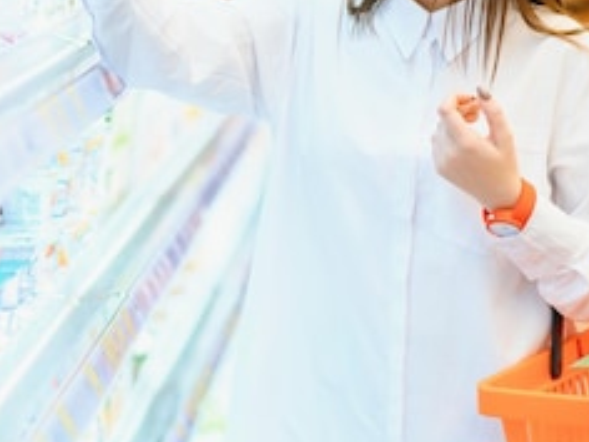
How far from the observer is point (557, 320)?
2.45 metres

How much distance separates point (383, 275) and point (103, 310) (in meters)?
0.35

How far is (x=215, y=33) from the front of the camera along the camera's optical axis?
8.22 ft

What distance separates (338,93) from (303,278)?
0.74 ft

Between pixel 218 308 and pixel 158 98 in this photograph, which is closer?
pixel 158 98

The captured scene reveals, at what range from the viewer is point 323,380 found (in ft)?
8.14

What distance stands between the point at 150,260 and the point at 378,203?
55 centimetres

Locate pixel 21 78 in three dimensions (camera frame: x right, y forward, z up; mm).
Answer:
(-265, 2029, 138)

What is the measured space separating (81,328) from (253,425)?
28 cm

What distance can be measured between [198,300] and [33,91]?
1847mm

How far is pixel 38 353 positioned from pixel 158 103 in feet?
4.06

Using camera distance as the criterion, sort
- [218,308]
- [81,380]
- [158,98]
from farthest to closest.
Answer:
[218,308], [158,98], [81,380]

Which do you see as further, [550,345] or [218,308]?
[218,308]

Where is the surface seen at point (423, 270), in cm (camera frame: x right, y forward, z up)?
(15, 242, -6)

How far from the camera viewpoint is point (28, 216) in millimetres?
2377

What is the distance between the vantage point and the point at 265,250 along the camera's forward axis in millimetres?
2589

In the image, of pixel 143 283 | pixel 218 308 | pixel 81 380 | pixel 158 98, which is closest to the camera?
pixel 81 380

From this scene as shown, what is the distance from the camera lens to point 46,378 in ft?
7.11

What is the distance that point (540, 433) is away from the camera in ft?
7.41

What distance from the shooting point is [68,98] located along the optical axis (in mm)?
2160

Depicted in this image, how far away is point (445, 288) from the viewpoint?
7.96ft

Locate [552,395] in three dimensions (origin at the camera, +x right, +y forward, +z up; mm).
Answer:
(272, 2213, -184)

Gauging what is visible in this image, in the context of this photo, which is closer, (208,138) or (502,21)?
(502,21)
